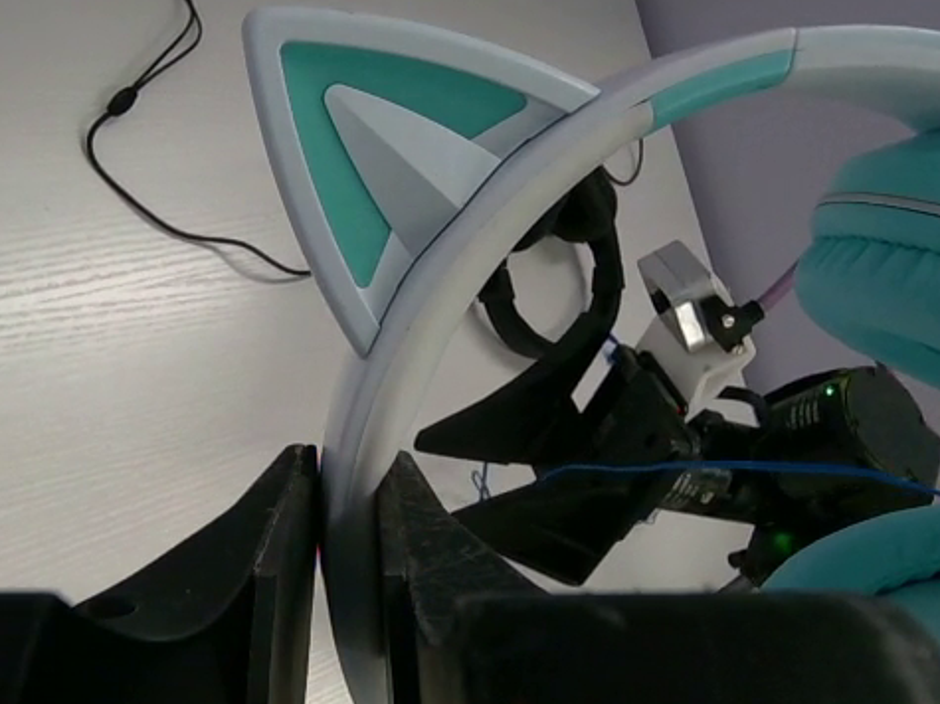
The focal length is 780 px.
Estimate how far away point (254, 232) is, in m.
0.517
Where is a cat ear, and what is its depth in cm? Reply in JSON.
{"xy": [386, 117], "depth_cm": 11.3}
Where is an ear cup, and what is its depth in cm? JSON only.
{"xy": [907, 285], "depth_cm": 12.8}
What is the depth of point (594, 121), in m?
0.113
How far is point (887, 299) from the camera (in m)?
0.130
